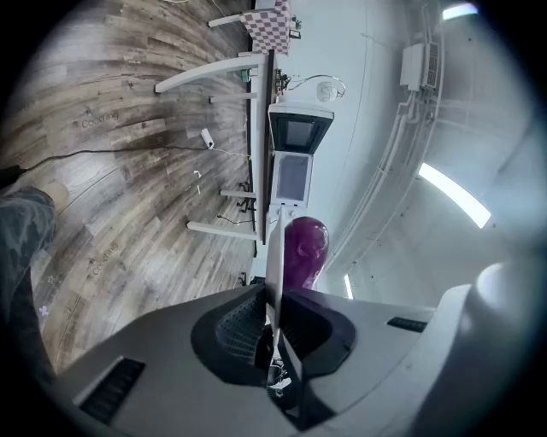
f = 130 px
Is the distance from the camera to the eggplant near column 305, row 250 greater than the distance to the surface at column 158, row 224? no
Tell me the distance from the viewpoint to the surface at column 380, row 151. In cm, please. 214.3 cm
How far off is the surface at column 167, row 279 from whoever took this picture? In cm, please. 82.5 cm
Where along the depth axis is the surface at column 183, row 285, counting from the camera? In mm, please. 1014 mm
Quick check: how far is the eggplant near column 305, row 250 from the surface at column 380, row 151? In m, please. 3.372 m
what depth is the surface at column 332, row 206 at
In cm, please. 318.3 cm
